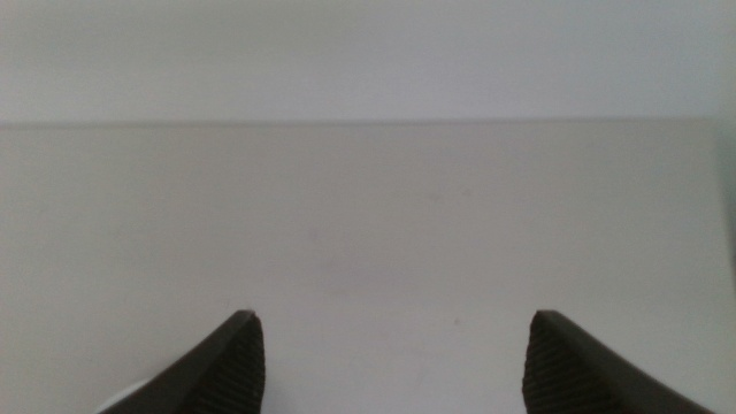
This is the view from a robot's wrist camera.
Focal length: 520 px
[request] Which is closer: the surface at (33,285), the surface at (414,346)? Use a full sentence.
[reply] Measured from the camera, the closer of the surface at (33,285) and the surface at (414,346) is the surface at (414,346).
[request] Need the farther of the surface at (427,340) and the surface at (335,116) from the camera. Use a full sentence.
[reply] Comparing how far the surface at (427,340) and the surface at (335,116) are from the camera, the farther is the surface at (335,116).
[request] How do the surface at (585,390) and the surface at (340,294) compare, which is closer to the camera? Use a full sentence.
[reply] When the surface at (585,390) and the surface at (340,294) are compared by distance to the camera, the closer is the surface at (585,390).
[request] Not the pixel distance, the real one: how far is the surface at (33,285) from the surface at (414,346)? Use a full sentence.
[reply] The Euclidean distance from the surface at (33,285) to the surface at (414,346) measures 43.8 cm.
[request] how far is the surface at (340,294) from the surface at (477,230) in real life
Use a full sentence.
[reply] The distance separating the surface at (477,230) and the surface at (340,294) is roughly 14.7 cm.
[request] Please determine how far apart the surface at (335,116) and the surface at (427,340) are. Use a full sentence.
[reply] The estimated distance from the surface at (427,340) to the surface at (335,116) is 27.5 cm.
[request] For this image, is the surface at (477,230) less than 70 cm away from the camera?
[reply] yes
